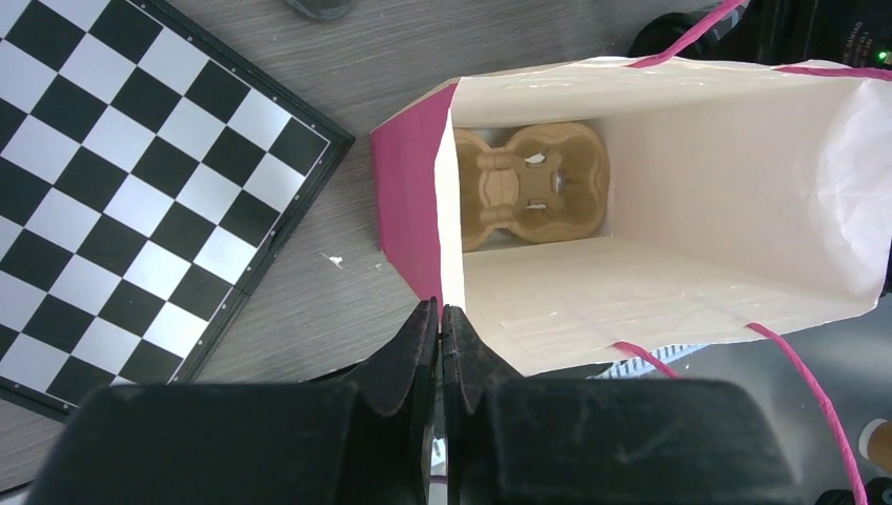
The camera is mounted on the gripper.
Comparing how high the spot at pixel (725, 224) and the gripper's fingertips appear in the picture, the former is higher.
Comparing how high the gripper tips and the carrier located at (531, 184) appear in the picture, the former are lower.
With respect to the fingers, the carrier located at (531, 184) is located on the right.
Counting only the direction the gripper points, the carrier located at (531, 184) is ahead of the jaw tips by 237 millimetres.
